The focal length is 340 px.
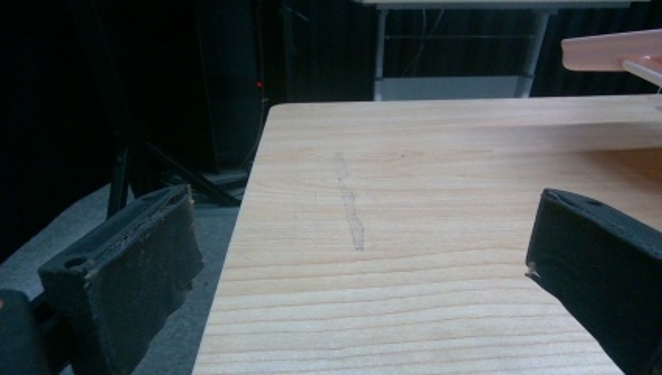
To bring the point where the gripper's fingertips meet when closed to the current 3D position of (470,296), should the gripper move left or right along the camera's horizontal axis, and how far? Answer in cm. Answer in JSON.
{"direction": "right", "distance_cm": 6.0}

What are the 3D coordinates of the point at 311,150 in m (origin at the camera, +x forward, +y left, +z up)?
(0.318, 0.018, 0.035)

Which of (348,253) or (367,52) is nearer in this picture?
(348,253)

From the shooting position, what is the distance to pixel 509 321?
0.15 meters

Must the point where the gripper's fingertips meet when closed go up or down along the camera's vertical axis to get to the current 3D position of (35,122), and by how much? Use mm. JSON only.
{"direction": "up", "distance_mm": 170}

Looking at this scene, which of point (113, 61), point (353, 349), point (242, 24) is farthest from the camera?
point (242, 24)

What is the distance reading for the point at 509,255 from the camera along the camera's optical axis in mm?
193

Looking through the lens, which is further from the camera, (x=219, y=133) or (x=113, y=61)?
(x=219, y=133)

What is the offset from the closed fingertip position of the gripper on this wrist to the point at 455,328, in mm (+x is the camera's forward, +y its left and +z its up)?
(38, -46, -56)

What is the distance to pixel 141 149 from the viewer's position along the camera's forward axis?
0.84 m

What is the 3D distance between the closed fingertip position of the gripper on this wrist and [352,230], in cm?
10.4

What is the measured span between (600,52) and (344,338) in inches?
12.26

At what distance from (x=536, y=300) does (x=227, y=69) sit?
3.923 ft

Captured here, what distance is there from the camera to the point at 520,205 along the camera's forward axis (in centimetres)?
23.7

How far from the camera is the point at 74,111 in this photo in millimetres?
911

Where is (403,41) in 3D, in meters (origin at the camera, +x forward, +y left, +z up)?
(1.179, -0.252, 0.511)

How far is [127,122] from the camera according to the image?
798 millimetres

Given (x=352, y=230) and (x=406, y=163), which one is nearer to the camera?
(x=352, y=230)

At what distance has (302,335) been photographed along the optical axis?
0.15m

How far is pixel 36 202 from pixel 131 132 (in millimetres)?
367

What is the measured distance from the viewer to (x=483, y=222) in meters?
0.22

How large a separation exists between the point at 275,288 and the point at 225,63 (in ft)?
3.73

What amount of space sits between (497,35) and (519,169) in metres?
1.11

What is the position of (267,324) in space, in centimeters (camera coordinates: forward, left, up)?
(15.5, 2.9, -6.3)

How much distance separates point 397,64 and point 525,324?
118.4 cm

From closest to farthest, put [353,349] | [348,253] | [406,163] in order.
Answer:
[353,349] < [348,253] < [406,163]

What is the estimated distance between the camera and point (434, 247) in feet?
0.66
